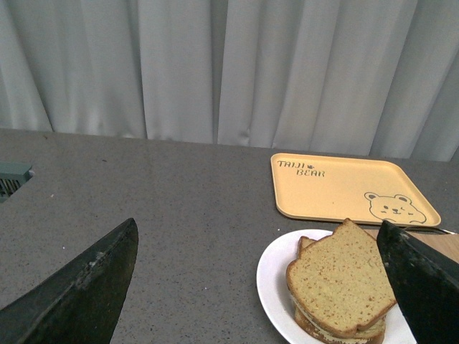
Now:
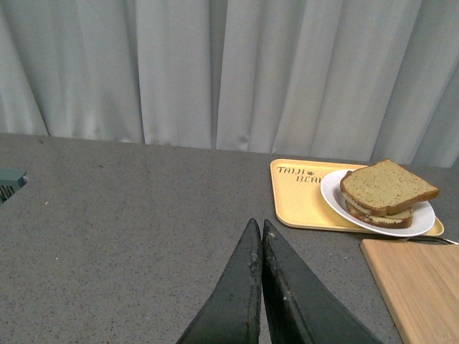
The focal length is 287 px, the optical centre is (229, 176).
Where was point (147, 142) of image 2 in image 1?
[149, 138]
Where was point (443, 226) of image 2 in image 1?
[440, 217]
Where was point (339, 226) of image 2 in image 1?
[340, 217]
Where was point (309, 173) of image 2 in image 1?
[309, 166]
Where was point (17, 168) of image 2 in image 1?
[23, 162]
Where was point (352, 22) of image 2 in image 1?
[351, 18]
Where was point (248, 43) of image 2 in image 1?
[249, 39]
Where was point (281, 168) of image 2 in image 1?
[281, 162]
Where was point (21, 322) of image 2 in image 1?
hidden
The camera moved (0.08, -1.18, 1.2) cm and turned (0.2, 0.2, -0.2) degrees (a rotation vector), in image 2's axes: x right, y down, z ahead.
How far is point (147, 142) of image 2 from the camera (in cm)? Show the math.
Same point in image 1: (149, 138)
Lens distortion: small
With the camera's turn undone = (149, 138) rotated by (-0.2, -0.2, 0.2) degrees = (148, 139)
Parallax in y = 139 - 142 = -3 px, too small to triangulate
Estimated depth ≈ 75.0 cm
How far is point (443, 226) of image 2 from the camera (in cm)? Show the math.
Same point in image 1: (440, 217)
Lens distortion: small
With the camera's turn undone = (440, 217) rotated by (-0.2, -0.2, 0.2) degrees = (438, 219)
Parallax in y = 219 - 226 = -7 px, too small to triangulate
Estimated depth ≈ 53.9 cm
